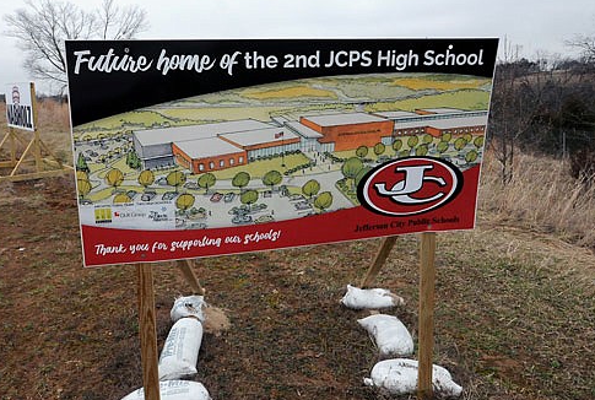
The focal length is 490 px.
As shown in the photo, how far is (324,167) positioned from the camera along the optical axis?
2.55 metres

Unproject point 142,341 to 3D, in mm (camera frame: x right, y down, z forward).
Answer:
(-776, 710, 2448)

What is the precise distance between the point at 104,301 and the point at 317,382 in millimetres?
2269

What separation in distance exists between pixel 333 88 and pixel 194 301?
2.22m

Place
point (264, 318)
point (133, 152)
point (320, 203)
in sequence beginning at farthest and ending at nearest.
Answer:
point (264, 318) > point (320, 203) > point (133, 152)

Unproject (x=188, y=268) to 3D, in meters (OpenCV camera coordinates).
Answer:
(-0.84, 0.52, 3.76)

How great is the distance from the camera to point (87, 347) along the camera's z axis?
11.9 feet

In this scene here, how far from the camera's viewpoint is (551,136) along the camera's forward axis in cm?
1484

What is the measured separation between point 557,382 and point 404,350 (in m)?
1.00

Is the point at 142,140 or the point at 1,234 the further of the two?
the point at 1,234

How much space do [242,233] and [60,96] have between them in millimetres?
34006

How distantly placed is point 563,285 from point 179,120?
408 cm

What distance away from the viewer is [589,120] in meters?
15.6

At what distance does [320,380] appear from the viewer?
320 centimetres

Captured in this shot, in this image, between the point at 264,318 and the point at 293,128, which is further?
the point at 264,318

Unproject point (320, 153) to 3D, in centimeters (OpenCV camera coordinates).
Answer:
(12, -24, 251)

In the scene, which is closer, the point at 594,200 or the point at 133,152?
the point at 133,152

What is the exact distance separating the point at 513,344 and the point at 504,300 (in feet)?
2.51

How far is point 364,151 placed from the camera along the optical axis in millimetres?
2567

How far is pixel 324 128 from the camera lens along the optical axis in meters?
2.45

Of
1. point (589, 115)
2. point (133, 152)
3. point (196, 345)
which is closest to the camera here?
point (133, 152)

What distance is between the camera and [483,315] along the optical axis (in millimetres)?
4102

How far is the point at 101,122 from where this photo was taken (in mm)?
2081
